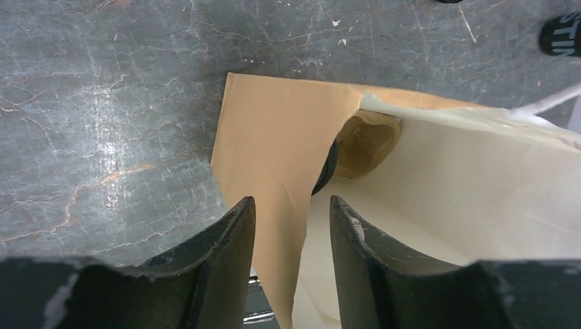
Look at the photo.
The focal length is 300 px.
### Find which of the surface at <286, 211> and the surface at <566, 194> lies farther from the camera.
The surface at <566, 194>.

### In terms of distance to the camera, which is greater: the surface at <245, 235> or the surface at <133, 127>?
The surface at <133, 127>.

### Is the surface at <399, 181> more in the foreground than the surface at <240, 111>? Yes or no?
No.

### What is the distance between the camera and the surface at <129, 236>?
13.4 inches.

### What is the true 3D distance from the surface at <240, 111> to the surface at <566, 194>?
10.3 inches.

